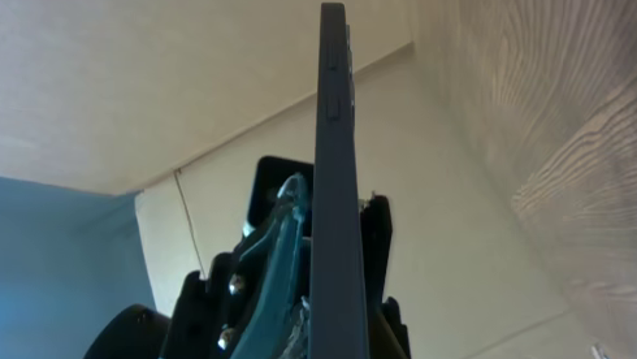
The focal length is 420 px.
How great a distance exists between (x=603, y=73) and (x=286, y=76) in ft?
1.999

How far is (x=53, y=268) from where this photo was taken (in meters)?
1.633

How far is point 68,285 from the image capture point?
164.6 cm

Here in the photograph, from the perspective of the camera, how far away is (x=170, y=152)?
3.062 feet

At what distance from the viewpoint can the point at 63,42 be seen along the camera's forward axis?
1.804 ft

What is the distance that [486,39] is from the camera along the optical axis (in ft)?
1.511

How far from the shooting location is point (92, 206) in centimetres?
175.3

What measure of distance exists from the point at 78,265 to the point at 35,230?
19.6 cm

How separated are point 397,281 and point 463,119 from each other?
0.351 m

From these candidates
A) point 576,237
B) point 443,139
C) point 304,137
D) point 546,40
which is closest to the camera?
point 546,40

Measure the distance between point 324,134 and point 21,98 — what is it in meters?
0.668

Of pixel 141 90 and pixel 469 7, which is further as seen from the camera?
pixel 141 90

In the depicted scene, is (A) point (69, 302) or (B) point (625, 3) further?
(A) point (69, 302)

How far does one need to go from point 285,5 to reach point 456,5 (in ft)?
0.860

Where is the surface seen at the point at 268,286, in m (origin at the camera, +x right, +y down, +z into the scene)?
(-0.014, 0.030, 0.121)

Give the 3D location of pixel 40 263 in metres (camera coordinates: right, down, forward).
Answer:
(-1.004, 0.304, 1.612)

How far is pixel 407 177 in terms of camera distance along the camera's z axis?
89.8 centimetres

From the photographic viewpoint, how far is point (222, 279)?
0.581 ft

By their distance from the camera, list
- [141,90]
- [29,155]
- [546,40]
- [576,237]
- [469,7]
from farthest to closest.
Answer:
[29,155] > [141,90] > [576,237] > [469,7] > [546,40]

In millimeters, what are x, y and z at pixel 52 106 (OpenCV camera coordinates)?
(-393, -109, 652)

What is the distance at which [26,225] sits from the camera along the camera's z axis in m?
1.608

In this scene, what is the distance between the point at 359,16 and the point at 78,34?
16.61 inches
